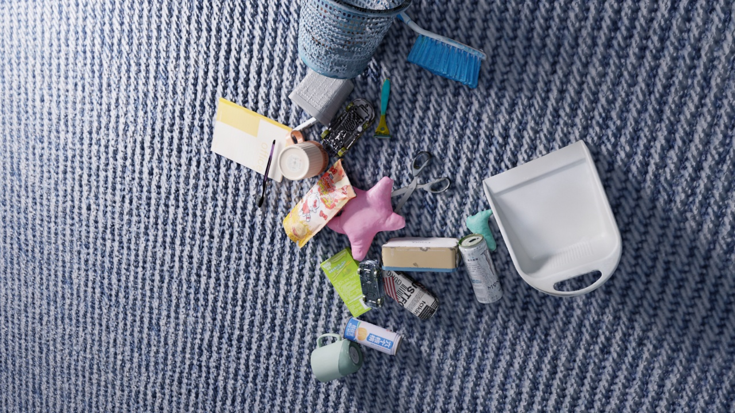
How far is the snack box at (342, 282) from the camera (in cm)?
126.8
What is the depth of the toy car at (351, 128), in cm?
118.7
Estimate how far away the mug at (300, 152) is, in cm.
120.2
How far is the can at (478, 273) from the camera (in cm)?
113.1
